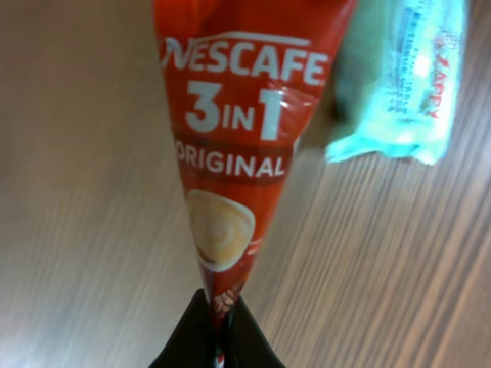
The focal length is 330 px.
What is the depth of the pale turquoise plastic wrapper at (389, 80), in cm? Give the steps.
Actual size: about 6.7 cm
Edges: (336, 74), (459, 88)
Size in the image = sqrt((459 - 336)^2 + (88 - 74)^2) = 124 px
Depth = focal length * actual size / size in the image = 330 * 6.7 / 124 = 17.8 cm
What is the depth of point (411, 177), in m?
0.213
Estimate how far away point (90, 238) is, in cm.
17.2
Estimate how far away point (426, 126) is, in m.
0.177
